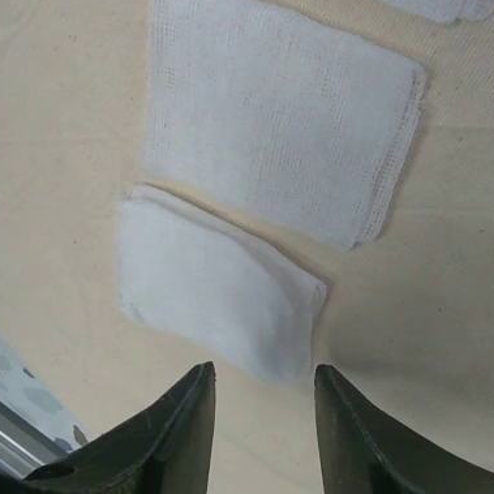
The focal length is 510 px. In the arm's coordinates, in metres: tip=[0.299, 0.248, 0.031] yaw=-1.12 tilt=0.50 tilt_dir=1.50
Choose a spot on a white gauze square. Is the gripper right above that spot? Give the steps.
White gauze square: pixel (279, 111)
Where the gripper would land: (291, 336)
Gap right in the picture ≈ -0.003 m
Gap up in the picture ≈ 0.069 m
Picture right, in the arm's axes = (cos(yaw), sin(yaw)) = (cos(-1.12), sin(-1.12)) = (0.436, -0.900)
Picture up, in the arm's axes = (-sin(yaw), cos(yaw)) = (0.900, 0.436)
Move = gap right × picture right + gap up × picture up = -0.003 × (0.436, -0.900) + 0.069 × (0.900, 0.436) = (0.061, 0.033) m
Target = tip + move = (0.299, 0.248) + (0.061, 0.033) = (0.360, 0.281) m
Distance to move = √(0.061² + 0.033²) = 0.069 m
Lined up (within 0.02 m)? 0.069 ≥ 0.02, so no
